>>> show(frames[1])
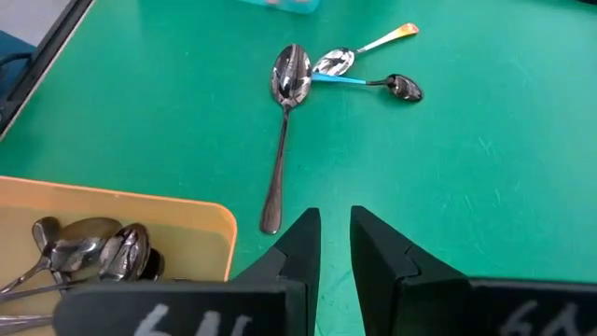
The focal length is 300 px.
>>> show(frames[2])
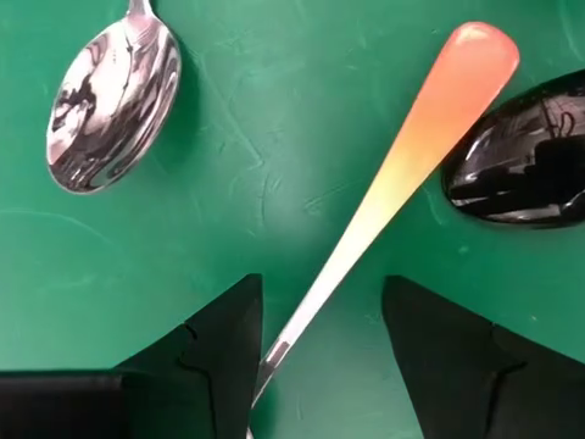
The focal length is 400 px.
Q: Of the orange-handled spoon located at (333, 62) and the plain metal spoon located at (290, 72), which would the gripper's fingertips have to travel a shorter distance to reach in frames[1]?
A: plain metal spoon
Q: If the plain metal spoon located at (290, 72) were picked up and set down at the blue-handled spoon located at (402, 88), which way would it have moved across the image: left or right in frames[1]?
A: right
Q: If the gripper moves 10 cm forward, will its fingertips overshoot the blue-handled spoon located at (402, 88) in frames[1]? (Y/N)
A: N.
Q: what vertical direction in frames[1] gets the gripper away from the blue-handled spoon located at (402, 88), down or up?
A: down
